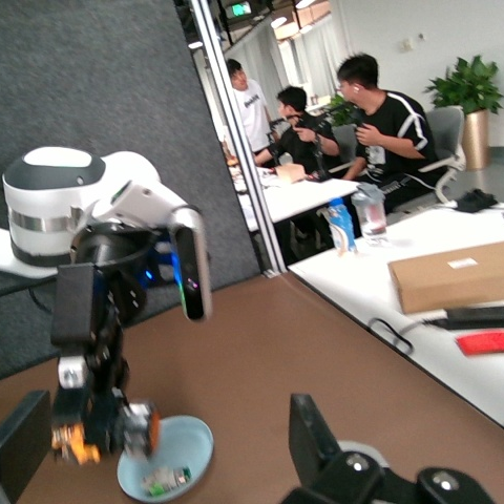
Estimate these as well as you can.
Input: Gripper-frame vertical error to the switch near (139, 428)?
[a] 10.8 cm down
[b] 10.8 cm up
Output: [a]
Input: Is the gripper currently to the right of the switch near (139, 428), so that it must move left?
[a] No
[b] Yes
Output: [b]
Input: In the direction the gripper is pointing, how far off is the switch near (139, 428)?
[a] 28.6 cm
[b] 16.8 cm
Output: [b]
